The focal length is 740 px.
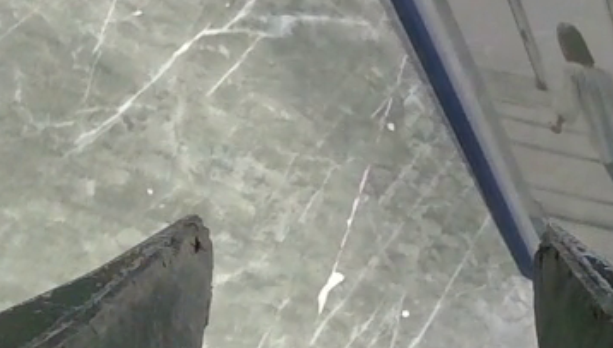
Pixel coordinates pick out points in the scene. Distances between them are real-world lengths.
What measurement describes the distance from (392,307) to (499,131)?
0.508 feet

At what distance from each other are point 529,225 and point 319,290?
0.21 meters

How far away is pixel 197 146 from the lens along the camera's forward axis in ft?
1.45

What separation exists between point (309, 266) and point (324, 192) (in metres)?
0.05

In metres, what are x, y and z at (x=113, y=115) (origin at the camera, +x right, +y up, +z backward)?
(-0.100, 0.031, -0.408)

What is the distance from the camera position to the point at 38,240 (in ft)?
1.25

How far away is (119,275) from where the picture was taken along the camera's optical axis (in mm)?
114

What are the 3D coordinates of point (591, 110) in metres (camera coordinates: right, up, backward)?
(0.183, 0.041, -0.454)

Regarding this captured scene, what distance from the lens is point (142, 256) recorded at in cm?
12.5

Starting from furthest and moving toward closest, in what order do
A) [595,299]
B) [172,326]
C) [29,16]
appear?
[29,16]
[172,326]
[595,299]

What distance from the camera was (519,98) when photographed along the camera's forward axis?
505 mm

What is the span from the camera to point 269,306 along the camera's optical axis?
1.537ft

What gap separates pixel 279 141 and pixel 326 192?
0.05 m

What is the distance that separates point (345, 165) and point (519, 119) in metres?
0.13

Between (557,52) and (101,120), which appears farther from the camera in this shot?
(557,52)

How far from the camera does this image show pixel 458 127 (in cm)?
59.3

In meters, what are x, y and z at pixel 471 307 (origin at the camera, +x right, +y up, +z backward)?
(0.139, -0.112, -0.610)

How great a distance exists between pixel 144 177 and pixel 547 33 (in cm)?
25.4

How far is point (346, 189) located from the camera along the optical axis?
0.52 m

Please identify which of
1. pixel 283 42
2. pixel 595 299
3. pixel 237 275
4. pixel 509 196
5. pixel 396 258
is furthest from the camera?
pixel 509 196

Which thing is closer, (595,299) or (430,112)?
(595,299)

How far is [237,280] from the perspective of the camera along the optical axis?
1.490ft

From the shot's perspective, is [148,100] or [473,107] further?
[473,107]
